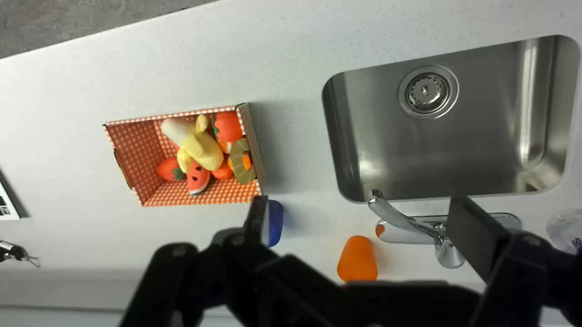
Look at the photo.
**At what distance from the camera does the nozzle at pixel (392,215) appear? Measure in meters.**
0.505m

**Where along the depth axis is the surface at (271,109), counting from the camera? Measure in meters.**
0.619m

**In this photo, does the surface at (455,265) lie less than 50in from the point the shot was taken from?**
Yes

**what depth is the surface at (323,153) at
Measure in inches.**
25.1in

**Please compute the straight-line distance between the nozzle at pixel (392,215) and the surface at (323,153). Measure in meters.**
0.188m

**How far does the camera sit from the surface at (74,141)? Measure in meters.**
0.763m

